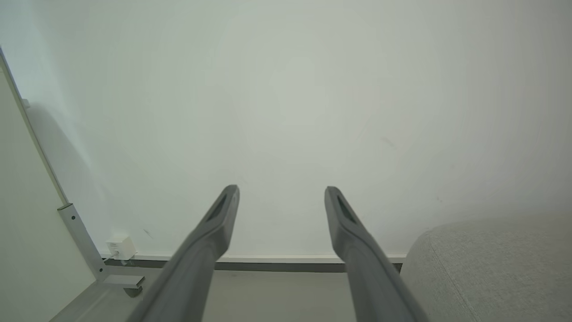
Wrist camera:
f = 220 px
### Which one is less deep in the scene, pixel (53,179) or pixel (297,47)?
pixel (297,47)

### does pixel (427,194) sit further than 40 centimeters away from the lens
(Y/N)
Y

### What's the distance from my viewpoint to pixel (341,199), in cm? A rough figure will do.
10 centimeters

### Find the distance between pixel (366,278) and the camera. I need it in cm. A rough figure will do.
7 centimeters

### What's the z-distance of pixel (165,12) from the camera, in cm? A rough figure will do.
55 centimeters

